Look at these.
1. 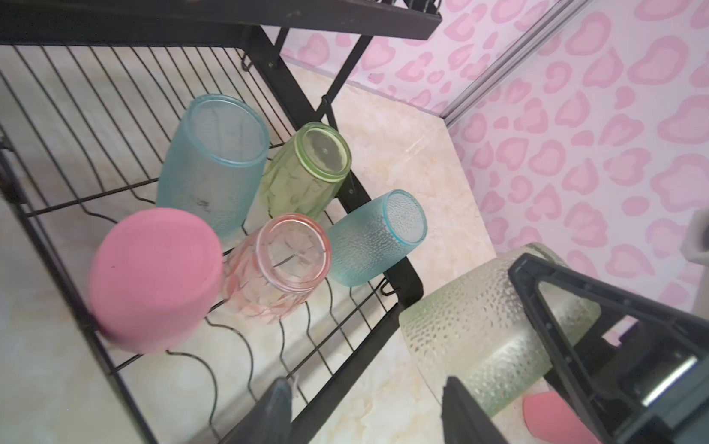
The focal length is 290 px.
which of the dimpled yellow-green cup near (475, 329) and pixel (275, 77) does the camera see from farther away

Pixel (275, 77).

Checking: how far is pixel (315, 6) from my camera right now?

141 mm.

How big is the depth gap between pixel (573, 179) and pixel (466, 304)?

406 mm.

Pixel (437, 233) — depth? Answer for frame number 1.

541 mm.

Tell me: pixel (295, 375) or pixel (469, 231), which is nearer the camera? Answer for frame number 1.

Pixel (295, 375).

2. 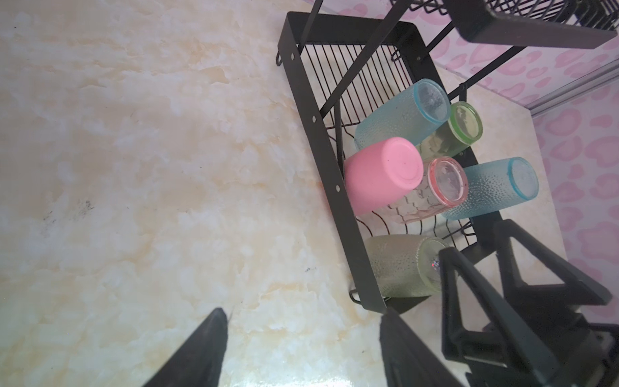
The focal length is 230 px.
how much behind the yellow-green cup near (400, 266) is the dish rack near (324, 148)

53 mm.

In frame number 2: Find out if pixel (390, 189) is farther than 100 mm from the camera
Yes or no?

Yes.

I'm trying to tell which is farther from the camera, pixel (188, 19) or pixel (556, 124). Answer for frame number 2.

Pixel (556, 124).

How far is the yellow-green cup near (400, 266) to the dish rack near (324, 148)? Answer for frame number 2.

162 mm.

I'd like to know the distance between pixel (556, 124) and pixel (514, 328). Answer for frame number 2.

838 mm.

